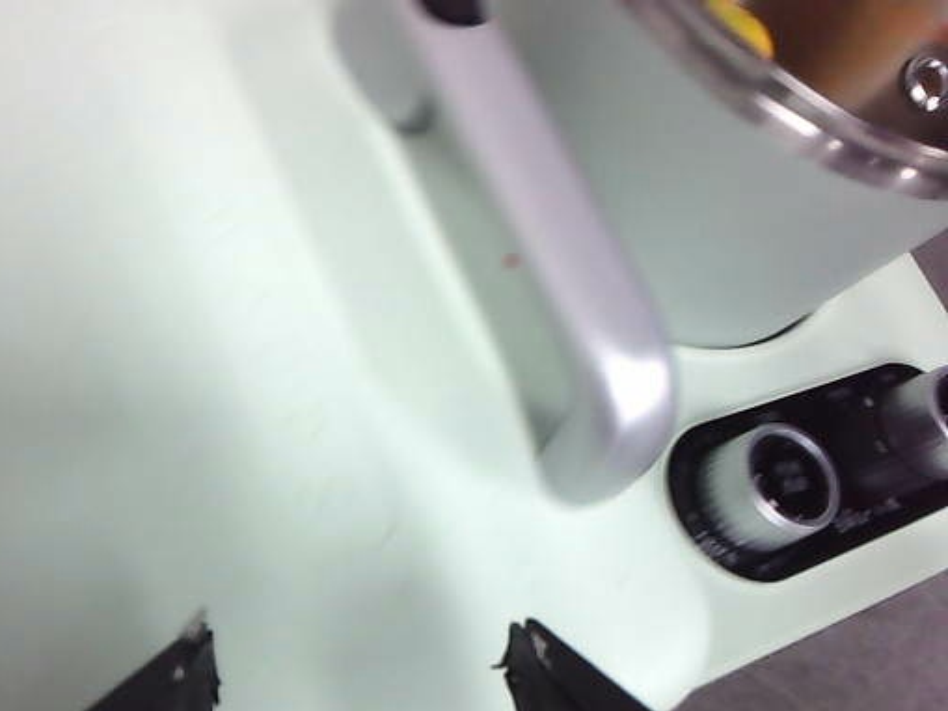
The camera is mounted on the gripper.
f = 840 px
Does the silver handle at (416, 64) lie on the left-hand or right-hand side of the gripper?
right
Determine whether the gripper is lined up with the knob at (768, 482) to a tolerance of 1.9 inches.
nope
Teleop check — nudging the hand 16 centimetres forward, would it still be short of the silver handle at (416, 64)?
nope
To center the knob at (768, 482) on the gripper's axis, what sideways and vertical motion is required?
11.2 centimetres to the right / 2.2 centimetres down
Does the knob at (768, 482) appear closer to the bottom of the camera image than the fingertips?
nope
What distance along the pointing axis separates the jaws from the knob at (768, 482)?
11.5 centimetres
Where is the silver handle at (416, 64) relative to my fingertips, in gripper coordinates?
1.1 centimetres to the right / 8.6 centimetres up / 11.1 centimetres forward
